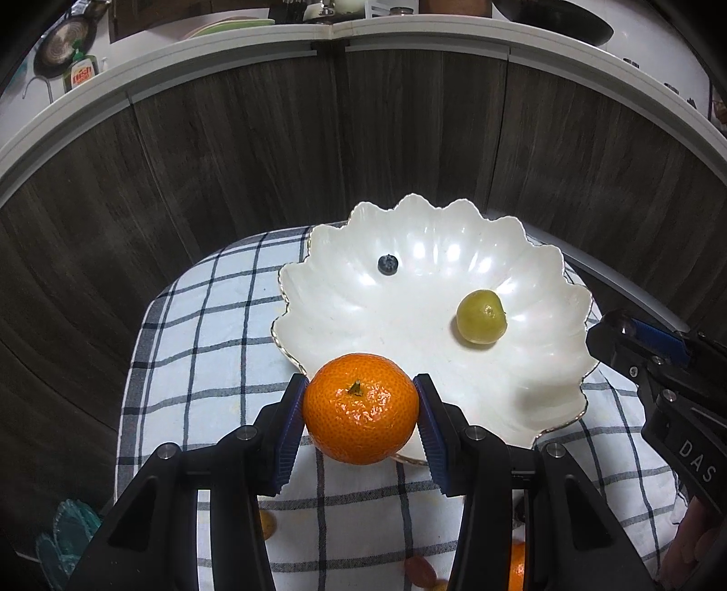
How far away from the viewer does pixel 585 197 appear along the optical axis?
13.69 inches

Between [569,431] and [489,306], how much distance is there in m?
0.144

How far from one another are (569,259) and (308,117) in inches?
24.67

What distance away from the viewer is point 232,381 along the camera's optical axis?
24.0cm

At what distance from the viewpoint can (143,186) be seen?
1.016ft

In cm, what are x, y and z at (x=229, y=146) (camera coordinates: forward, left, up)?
(40.2, 23.5, 29.5)

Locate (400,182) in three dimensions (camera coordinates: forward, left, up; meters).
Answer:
(0.600, -0.096, 0.296)

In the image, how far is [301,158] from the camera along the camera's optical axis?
1.819 ft

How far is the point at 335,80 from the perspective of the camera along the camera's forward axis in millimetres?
485

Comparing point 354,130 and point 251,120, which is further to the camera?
point 354,130

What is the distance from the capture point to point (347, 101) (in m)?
0.517

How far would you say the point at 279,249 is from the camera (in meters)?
0.362

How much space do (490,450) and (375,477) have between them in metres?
0.152

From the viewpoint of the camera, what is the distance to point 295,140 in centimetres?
51.4

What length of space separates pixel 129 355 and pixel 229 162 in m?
0.414

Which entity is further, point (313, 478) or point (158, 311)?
point (158, 311)

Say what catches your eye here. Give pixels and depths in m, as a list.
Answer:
- blueberry [387, 264]: 0.304 m
- white scalloped bowl [536, 290]: 0.256 m
- checked cloth [205, 327]: 0.281 m
- mandarin [360, 408]: 0.090 m

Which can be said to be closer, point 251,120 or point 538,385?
point 538,385
